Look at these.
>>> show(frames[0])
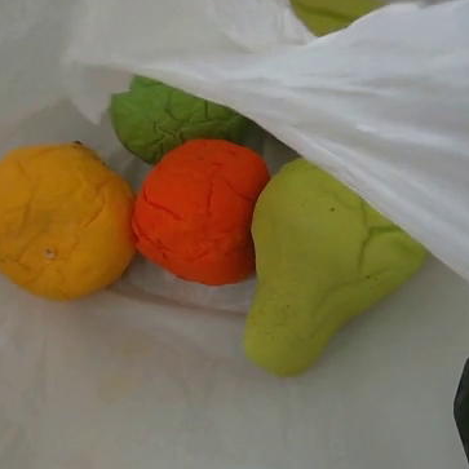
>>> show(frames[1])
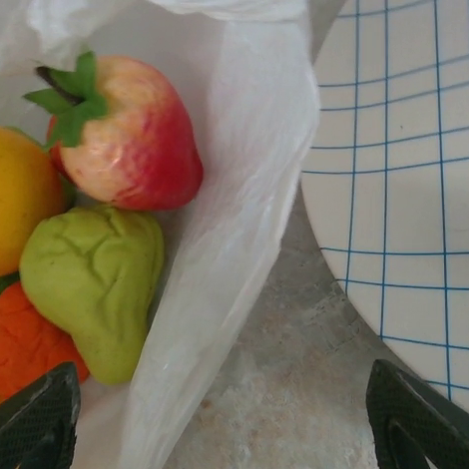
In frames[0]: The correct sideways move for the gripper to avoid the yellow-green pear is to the left.
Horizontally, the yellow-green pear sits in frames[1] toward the left.
